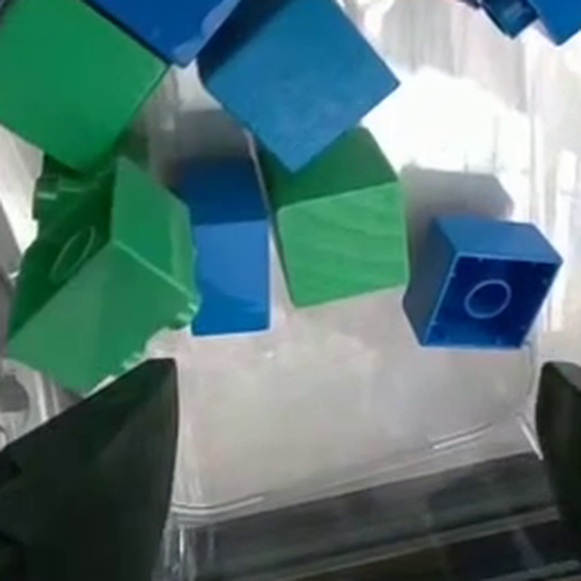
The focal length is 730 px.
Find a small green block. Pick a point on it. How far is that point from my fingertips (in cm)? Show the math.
Where the fingertips would meet: pixel (365, 393), depth ≈ 10.9 cm
Small green block: pixel (336, 201), depth ≈ 16.4 cm
Forward = object depth - fingertip depth = 16.4 - 10.9 = 5.5 cm
Right of the fingertips ≈ -0.1 cm
Down from the fingertips ≈ -3.4 cm
Straight-line distance = √(forward² + right² + down²) = √(5.5² + (-0.1)² + (-3.4)²) = 6.5 cm
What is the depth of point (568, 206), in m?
0.219
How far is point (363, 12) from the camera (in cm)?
17.5
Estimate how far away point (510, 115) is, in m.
0.198
